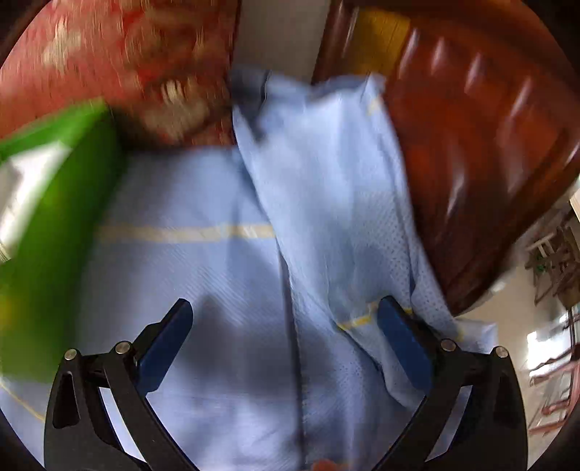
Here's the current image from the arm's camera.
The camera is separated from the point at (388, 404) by 8.5 cm.
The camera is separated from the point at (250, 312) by 11.4 cm.
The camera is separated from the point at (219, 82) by 15.8 cm.
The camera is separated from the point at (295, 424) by 8.2 cm.
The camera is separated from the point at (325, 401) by 9.0 cm.
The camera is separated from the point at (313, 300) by 12.1 cm.
